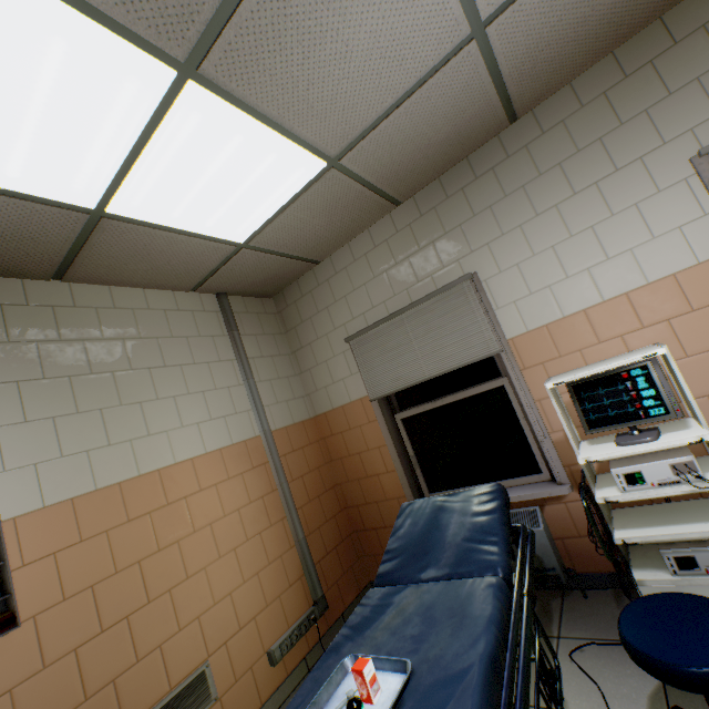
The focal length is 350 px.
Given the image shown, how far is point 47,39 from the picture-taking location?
3.99 ft

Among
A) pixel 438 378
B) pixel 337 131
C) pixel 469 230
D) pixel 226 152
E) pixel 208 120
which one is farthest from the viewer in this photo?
pixel 438 378

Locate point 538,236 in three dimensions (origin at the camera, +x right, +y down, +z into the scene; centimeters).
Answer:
(133, -85, 256)

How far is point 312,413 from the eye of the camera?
388cm

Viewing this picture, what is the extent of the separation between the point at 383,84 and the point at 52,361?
2.57 m

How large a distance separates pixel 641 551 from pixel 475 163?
2.79 m

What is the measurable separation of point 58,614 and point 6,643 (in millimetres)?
200

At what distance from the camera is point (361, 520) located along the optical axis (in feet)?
11.9

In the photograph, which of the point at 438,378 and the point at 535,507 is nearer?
the point at 535,507

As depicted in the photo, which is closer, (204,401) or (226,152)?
(226,152)

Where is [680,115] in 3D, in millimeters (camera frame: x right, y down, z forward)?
(1939, -1419, 2107)

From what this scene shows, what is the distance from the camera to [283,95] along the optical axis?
173 cm

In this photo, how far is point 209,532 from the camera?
260 cm

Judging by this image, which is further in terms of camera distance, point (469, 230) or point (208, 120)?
point (469, 230)

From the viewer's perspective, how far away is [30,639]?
1.76m

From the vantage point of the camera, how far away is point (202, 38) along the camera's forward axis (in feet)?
4.55

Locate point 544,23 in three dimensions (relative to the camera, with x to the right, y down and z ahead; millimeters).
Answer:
(1000, -1741, 1866)

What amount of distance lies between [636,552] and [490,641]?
1.35 meters

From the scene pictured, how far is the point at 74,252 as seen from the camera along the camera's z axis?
226cm

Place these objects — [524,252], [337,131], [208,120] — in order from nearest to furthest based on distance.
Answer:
[208,120] → [337,131] → [524,252]

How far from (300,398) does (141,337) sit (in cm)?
165

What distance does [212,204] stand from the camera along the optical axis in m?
2.27

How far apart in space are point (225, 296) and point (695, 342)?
11.9ft
